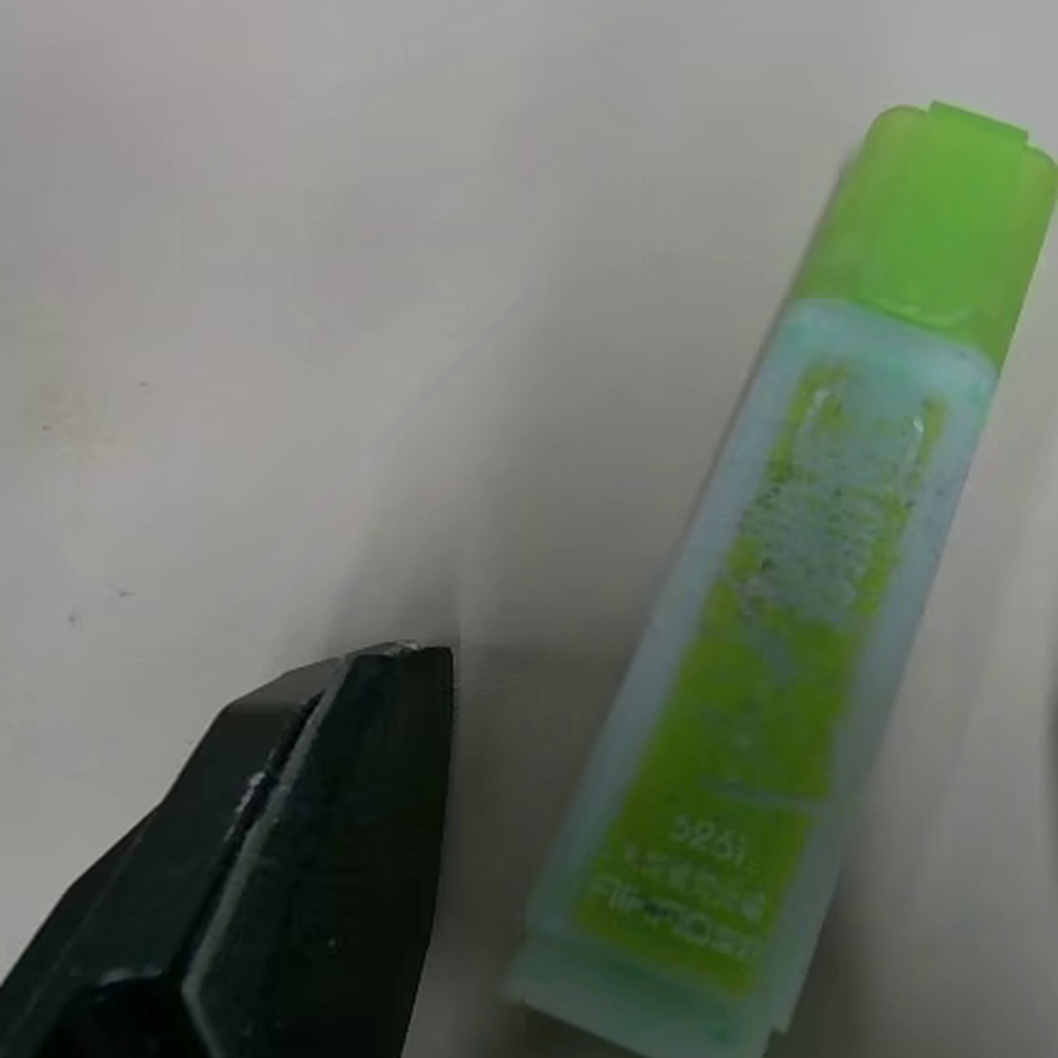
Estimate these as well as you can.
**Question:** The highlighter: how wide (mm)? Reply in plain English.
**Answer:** The highlighter is approximately 23 millimeters in width.

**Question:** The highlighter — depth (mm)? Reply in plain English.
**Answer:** The camera sees the highlighter at a depth of 94 millimeters.

